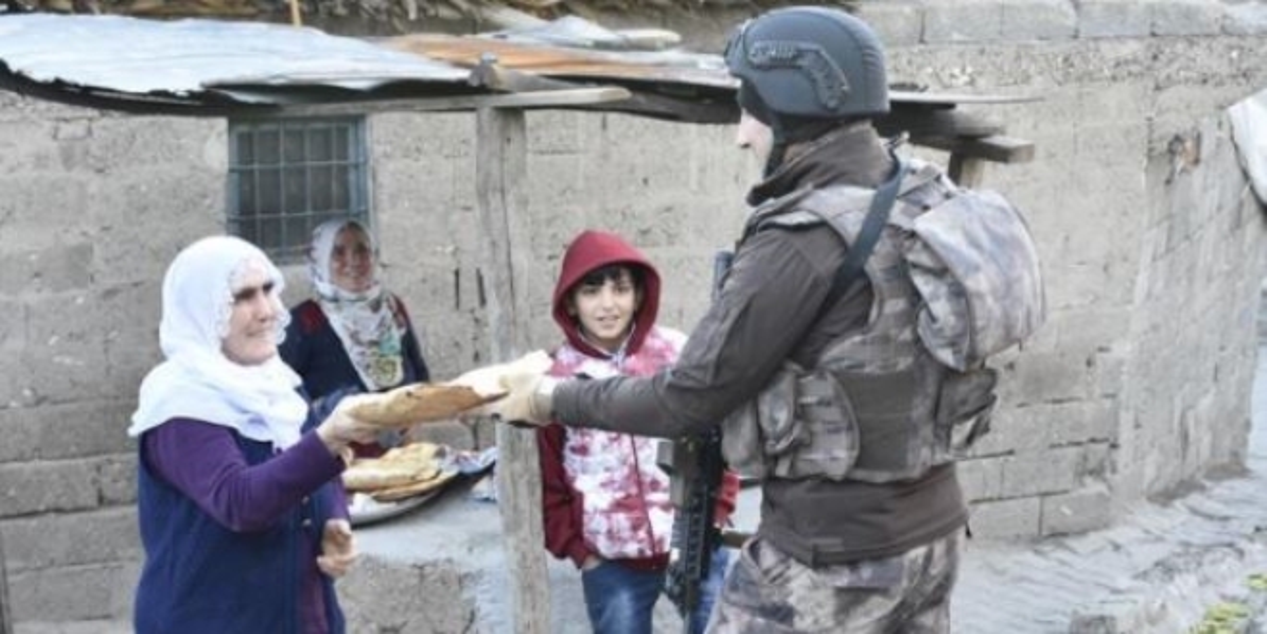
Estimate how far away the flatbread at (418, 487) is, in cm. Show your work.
Edges: (371, 497), (457, 476)
Physical size ~ 27.3 cm
Apparent size = sqrt((457 - 371)**2 + (497 - 476)**2) = 89 px
Focal length ~ 2290 px
Depth = focal length * physical size / apparent size = 2290 * 27.3 / 89 = 702.4 cm
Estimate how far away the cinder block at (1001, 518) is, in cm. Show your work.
Edges: (969, 521), (1040, 516)
Physical size ~ 28.6 cm
Apparent size = sqrt((1040 - 969)**2 + (521 - 516)**2) = 71 px
Depth = focal length * physical size / apparent size = 2290 * 28.6 / 71 = 922.5 cm
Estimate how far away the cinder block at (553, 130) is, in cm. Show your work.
Edges: (528, 140), (587, 140)
Physical size ~ 20.1 cm
Apparent size = 587 - 528 = 59 px
Depth = focal length * physical size / apparent size = 2290 * 20.1 / 59 = 780.2 cm
